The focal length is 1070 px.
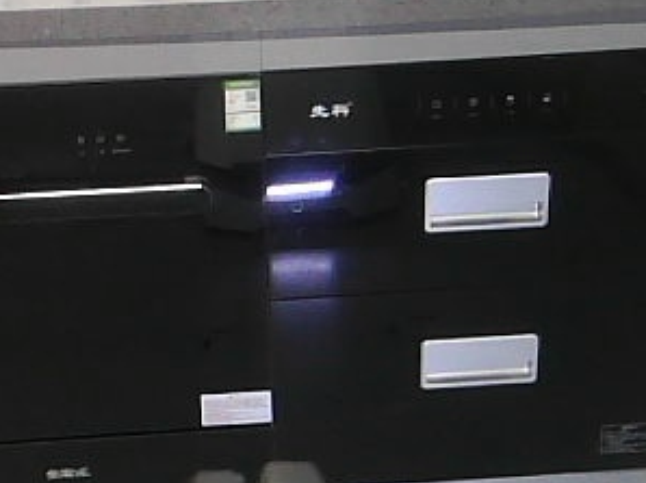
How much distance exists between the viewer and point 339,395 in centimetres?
150.4

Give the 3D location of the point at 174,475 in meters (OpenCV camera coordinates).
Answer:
(-0.212, 0.336, 1.515)

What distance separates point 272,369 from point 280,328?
0.210 ft

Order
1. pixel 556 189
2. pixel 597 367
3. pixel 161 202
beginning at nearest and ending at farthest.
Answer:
pixel 161 202, pixel 556 189, pixel 597 367

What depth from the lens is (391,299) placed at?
4.784 ft

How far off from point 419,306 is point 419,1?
0.411 m

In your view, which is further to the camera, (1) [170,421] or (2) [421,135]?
(1) [170,421]

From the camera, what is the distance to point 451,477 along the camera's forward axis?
158.2 cm

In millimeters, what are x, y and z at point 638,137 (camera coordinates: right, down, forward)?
(402, -132, 1415)

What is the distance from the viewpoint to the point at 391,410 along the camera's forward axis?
152.3 centimetres

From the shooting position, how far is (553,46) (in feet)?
4.448

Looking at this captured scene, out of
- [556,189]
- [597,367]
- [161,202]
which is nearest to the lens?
[161,202]

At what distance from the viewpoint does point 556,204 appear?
143.8cm

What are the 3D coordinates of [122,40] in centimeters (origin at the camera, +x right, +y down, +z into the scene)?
(-24.0, -24.2, 128.2)

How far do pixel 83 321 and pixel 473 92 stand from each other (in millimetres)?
585

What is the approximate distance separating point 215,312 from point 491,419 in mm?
433

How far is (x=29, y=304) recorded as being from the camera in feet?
4.533

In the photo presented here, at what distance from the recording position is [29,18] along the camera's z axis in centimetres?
125.5

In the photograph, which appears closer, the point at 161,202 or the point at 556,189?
the point at 161,202

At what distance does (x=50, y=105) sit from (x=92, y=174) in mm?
100

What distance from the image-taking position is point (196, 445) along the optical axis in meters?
1.501

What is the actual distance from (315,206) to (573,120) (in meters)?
0.344

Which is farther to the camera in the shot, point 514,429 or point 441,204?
point 514,429
